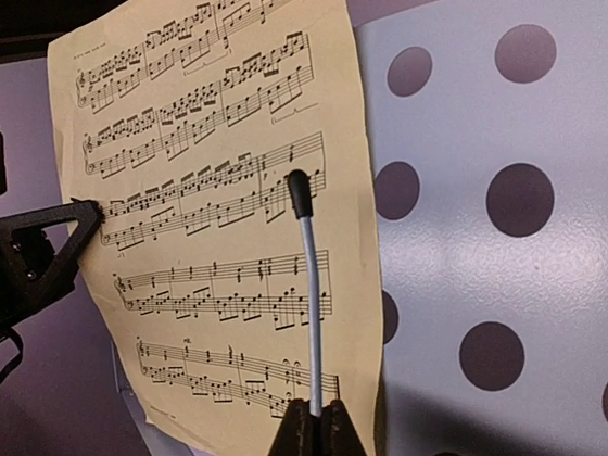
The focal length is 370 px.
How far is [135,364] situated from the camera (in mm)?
216

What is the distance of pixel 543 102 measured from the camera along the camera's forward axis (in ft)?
0.276

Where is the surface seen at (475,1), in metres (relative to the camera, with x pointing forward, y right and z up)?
(0.101, 0.059, 0.078)

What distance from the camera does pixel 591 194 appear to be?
7.3 centimetres

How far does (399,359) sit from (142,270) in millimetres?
156

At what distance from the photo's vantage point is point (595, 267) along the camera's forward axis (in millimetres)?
71

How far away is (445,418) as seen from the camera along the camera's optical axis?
0.098 m

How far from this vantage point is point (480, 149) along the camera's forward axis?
9.9cm

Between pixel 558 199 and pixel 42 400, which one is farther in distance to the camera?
pixel 42 400

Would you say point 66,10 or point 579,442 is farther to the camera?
point 66,10

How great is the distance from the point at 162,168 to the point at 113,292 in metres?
0.092

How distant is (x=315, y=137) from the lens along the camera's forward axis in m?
0.146

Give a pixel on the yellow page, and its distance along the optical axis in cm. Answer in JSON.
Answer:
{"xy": [209, 231], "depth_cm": 17.9}

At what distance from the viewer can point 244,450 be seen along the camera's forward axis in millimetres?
172

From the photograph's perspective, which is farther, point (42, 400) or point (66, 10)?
point (66, 10)

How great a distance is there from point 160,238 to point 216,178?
0.168 ft

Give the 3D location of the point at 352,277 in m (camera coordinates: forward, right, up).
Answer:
(0.129, 0.017, -0.018)

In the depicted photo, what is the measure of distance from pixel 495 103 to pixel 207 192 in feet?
0.442
